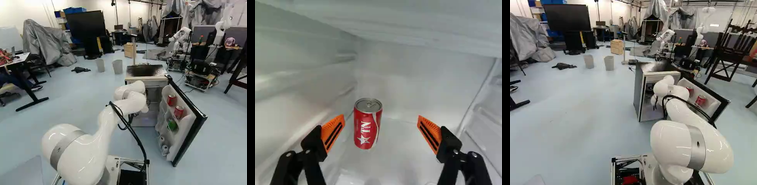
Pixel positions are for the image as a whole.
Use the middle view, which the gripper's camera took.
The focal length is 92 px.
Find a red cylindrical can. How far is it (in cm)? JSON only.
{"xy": [367, 127], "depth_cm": 17.5}
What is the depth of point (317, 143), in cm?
10.5
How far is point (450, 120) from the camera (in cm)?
30.3
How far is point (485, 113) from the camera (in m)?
0.244
